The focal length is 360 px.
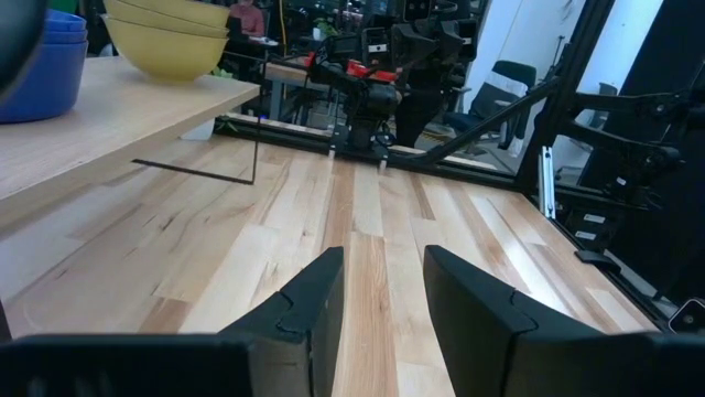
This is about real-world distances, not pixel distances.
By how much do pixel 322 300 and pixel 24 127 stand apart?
0.809 ft

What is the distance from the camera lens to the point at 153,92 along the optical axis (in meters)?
0.34

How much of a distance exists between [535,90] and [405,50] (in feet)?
1.07

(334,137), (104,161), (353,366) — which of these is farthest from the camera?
(334,137)

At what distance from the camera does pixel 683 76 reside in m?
1.91

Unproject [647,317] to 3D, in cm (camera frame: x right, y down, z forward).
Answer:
(36.0, 14.1, 43.5)

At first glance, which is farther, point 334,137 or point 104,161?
point 334,137

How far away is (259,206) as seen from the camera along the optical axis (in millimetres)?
501

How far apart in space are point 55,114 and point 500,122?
71.6cm

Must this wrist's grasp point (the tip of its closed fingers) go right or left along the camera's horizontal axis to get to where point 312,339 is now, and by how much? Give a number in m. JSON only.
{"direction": "left", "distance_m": 0.017}

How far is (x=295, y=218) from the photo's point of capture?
491 mm

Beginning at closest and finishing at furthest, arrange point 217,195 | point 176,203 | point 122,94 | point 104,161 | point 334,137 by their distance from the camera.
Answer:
point 104,161
point 122,94
point 176,203
point 217,195
point 334,137

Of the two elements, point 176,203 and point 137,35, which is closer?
point 137,35

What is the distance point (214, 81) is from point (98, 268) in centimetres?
25.9

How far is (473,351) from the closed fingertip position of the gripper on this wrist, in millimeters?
40

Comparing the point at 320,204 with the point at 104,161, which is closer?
the point at 104,161

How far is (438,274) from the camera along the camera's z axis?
9.2 cm

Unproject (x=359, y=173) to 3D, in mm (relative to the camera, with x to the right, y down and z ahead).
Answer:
(10, -56, 707)

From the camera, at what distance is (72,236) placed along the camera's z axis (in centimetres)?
36.3

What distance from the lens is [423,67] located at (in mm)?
591

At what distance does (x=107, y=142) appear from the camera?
21.4 centimetres

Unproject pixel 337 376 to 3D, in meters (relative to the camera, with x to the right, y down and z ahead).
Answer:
(-0.013, 0.135, 0.276)

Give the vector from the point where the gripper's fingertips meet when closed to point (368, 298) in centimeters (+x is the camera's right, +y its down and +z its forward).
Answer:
(0.4, 8.0, 25.9)

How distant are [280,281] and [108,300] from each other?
14.8cm

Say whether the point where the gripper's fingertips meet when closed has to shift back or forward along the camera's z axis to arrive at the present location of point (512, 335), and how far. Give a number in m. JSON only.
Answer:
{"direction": "back", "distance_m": 0.050}

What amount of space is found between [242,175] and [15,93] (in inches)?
15.16

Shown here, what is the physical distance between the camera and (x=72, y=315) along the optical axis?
0.28m
